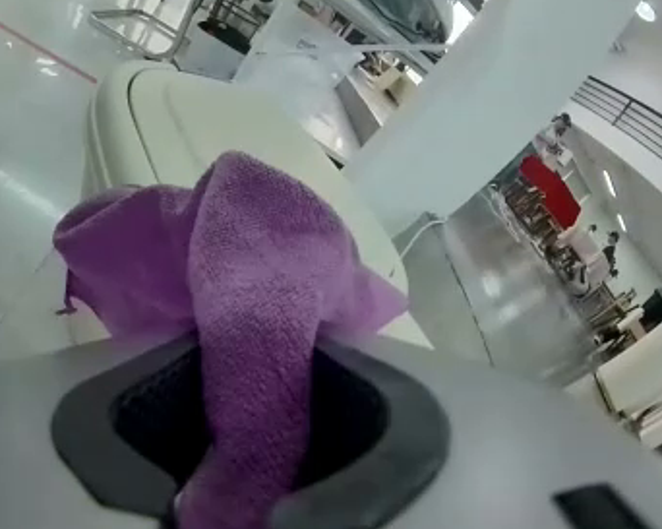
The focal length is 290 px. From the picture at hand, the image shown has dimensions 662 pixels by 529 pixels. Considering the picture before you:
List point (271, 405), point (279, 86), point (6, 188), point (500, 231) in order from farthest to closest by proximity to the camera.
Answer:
point (500, 231)
point (279, 86)
point (6, 188)
point (271, 405)

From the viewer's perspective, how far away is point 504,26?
1.642ft

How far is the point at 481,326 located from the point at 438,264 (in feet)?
0.568

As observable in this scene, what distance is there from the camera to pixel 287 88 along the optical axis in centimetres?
103.1

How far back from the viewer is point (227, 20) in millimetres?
890

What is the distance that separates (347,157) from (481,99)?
50.0cm

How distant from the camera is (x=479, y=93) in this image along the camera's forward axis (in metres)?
0.592

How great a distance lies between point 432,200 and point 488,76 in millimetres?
345

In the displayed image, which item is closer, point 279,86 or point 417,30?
point 417,30

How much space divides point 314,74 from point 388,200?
1155mm

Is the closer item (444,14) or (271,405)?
(271,405)

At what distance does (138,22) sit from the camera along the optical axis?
901 millimetres

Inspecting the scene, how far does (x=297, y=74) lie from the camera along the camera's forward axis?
1257 millimetres

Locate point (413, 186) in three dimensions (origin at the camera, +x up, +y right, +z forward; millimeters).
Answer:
(197, 225, 771)

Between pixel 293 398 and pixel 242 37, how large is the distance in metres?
1.276

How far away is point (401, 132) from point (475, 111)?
188mm

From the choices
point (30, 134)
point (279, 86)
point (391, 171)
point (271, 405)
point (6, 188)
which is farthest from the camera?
point (279, 86)

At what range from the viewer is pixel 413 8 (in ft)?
1.986

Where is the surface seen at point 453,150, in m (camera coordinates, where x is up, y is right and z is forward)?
(0.268, 0.319, 0.693)

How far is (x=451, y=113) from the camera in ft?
2.079

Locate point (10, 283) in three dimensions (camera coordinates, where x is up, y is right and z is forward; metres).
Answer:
(-0.072, -0.486, 0.303)

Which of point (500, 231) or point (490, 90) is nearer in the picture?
point (490, 90)

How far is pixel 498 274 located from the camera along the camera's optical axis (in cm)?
100.0
